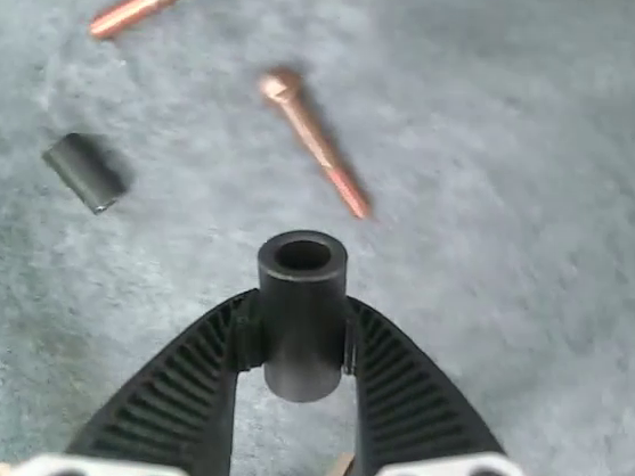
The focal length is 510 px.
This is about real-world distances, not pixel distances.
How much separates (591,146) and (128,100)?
20.3cm

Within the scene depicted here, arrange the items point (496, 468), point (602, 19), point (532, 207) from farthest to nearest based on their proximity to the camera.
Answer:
point (532, 207) > point (602, 19) > point (496, 468)

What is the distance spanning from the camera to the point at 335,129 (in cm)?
22.5

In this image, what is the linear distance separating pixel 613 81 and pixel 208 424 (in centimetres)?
21.1

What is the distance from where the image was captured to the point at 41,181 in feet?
0.798

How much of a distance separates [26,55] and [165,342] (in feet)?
0.484

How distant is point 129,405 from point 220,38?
0.171m

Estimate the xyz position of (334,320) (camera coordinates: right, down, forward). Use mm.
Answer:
(4, 18, 113)

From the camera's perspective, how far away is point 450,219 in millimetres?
235

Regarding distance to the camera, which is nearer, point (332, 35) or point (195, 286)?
point (332, 35)

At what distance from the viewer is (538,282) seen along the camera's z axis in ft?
0.795

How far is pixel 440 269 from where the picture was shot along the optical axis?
244 mm

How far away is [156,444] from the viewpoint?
0.081 m

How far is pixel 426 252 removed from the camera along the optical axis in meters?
0.241

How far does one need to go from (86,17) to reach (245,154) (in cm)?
8.6

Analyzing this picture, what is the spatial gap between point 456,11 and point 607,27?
61mm

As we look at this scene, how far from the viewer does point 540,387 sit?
26.0cm

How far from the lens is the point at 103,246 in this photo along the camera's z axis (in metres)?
0.252

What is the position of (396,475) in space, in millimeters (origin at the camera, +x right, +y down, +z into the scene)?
(11, 34, 75)

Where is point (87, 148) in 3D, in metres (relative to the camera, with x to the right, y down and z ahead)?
(-0.101, -0.039, 0.228)

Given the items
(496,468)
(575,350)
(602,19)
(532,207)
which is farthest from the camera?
(575,350)

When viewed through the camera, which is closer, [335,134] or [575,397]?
[335,134]

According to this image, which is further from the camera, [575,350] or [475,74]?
[575,350]
